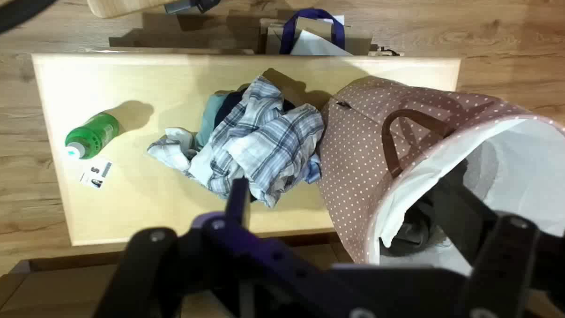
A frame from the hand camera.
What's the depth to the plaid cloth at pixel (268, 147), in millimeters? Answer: approx. 731 millimeters
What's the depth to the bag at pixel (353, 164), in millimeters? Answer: approx. 682 millimeters
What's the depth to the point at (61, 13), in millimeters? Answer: approx. 1189 millimeters
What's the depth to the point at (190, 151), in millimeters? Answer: approx. 856 millimeters
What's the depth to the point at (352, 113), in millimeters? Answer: approx. 774 millimeters
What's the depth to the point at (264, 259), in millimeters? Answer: approx. 90 millimeters
